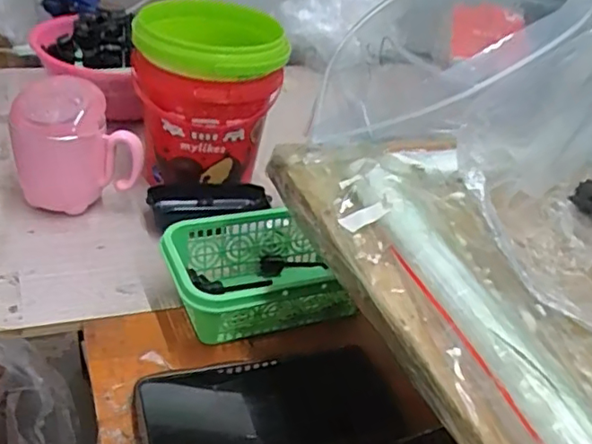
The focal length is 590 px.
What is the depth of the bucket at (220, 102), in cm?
55.5
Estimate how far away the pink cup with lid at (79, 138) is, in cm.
52.3
